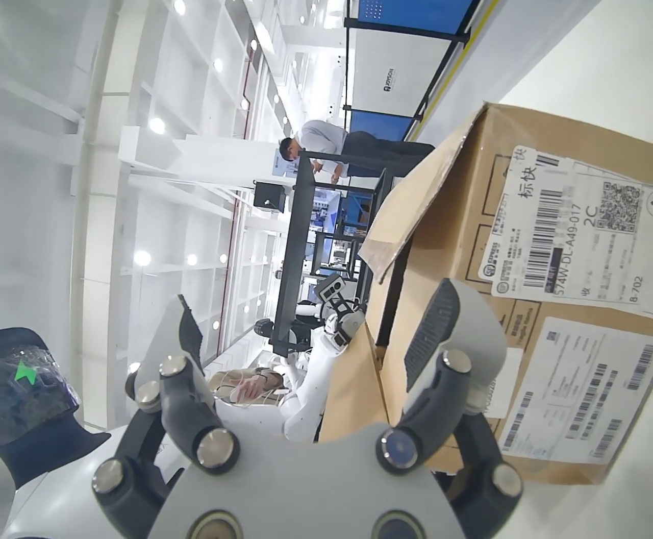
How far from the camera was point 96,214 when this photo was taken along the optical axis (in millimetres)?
3503

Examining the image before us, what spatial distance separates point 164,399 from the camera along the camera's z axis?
0.069m

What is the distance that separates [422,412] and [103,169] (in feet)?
16.041

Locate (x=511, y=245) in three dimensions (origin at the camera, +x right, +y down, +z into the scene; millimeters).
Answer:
(115, -15, 141)

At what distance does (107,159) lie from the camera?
11.322 feet

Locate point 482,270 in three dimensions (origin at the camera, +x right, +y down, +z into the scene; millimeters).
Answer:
(100, 0, 146)

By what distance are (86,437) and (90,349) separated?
4431 millimetres

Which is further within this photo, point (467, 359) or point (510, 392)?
point (510, 392)

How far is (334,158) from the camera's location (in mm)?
969

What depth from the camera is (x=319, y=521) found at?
54 mm

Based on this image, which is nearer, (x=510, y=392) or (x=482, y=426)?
(x=482, y=426)

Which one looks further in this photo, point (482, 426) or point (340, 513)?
point (482, 426)

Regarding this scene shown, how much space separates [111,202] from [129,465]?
4634 millimetres

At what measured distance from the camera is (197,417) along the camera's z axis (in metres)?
0.064

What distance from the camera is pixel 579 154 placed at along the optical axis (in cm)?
12.9

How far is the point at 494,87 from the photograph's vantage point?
5.156ft

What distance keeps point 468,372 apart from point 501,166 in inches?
5.03
